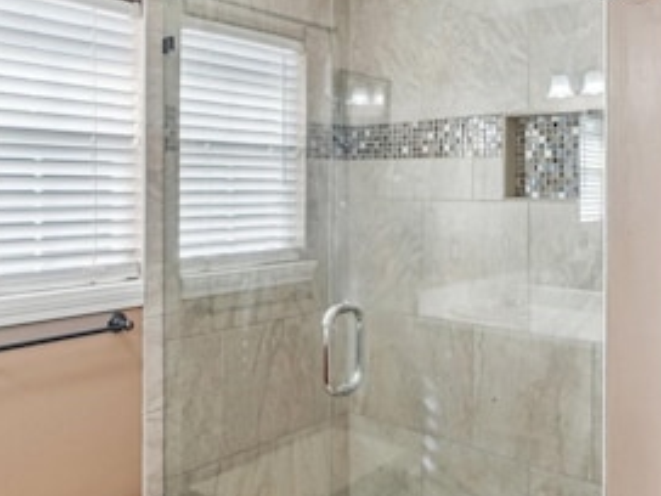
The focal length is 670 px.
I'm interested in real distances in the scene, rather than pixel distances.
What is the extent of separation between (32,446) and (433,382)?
4.12ft

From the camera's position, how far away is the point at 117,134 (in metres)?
2.25

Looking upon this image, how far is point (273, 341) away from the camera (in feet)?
8.03

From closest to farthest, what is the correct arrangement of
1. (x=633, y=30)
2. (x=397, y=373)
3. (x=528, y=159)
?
(x=633, y=30) → (x=528, y=159) → (x=397, y=373)

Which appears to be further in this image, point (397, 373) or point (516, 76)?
point (397, 373)

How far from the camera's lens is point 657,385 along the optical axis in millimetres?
1153

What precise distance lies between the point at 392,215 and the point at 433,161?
234mm

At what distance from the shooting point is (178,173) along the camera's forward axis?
239 centimetres

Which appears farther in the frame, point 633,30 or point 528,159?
point 528,159

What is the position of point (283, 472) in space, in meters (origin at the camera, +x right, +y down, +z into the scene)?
(-0.16, 0.79, 2.52)

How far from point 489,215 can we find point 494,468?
2.71 feet

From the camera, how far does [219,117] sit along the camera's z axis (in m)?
2.38

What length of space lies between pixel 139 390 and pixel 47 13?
126 cm

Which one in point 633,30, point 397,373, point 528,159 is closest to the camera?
point 633,30

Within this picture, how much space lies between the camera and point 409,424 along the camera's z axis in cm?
237

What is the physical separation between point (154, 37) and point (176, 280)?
848mm

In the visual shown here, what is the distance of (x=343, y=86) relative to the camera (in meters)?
2.25

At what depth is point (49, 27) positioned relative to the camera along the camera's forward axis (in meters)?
2.05

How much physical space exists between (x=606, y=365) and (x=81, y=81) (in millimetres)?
1752

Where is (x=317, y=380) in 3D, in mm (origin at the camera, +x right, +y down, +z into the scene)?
(-38, 439, 2360)

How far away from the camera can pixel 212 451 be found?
2.51m

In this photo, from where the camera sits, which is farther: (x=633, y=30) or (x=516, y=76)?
(x=516, y=76)

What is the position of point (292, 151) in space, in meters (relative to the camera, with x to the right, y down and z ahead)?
(-0.13, -0.35, 2.36)
